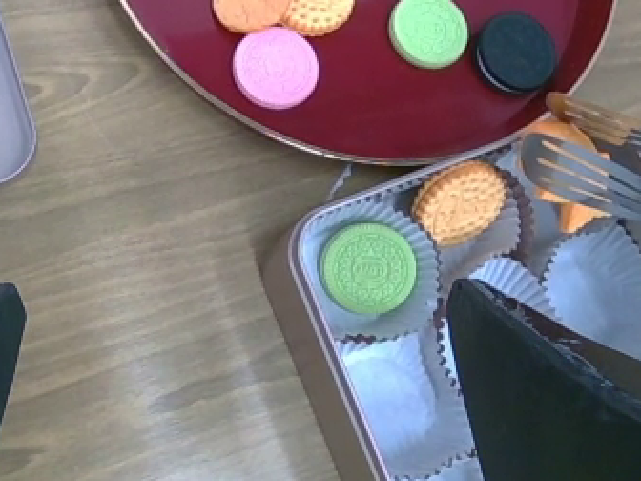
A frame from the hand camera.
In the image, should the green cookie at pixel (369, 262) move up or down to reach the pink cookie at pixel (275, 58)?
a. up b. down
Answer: a. up
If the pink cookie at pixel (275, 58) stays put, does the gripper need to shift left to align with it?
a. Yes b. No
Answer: b. No
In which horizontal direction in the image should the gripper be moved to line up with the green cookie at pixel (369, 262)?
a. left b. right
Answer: b. right
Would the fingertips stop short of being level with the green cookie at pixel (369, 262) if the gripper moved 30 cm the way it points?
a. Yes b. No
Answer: b. No
